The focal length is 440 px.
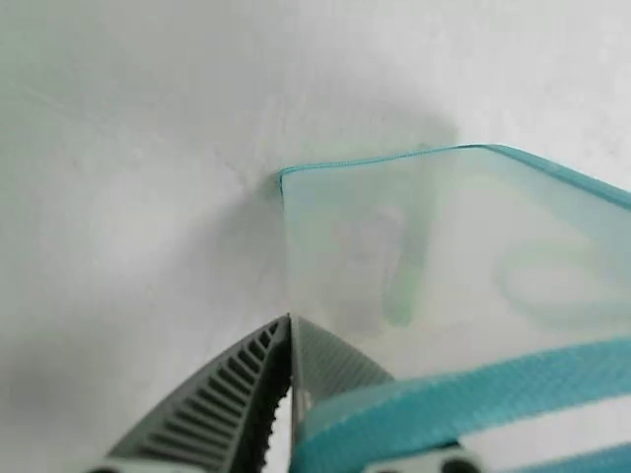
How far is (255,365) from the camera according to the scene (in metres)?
0.091

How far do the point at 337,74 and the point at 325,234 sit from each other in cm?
12.8

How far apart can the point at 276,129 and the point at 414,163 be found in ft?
0.310

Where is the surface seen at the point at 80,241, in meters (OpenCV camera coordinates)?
(-0.143, 0.003, 0.272)

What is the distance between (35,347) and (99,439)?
0.068 metres

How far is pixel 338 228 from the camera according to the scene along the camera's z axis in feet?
0.670

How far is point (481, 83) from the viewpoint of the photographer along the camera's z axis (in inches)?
11.21

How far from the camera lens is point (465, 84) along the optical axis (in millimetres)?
284

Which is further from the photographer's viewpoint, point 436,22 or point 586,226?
point 436,22

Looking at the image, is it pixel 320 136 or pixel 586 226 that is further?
pixel 320 136

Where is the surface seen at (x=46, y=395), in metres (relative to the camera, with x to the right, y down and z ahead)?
(-0.163, 0.096, 0.270)

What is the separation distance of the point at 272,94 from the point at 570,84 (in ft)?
0.627

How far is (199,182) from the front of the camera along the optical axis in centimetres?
27.6

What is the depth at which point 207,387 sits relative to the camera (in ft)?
0.263

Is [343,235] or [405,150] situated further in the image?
[405,150]

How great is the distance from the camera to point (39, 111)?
0.273 meters

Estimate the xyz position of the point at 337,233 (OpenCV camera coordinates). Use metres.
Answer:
(0.010, -0.002, 0.204)

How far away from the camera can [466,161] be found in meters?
0.222

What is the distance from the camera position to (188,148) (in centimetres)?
27.6

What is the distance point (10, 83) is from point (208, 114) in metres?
0.122

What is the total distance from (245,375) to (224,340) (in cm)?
19.6
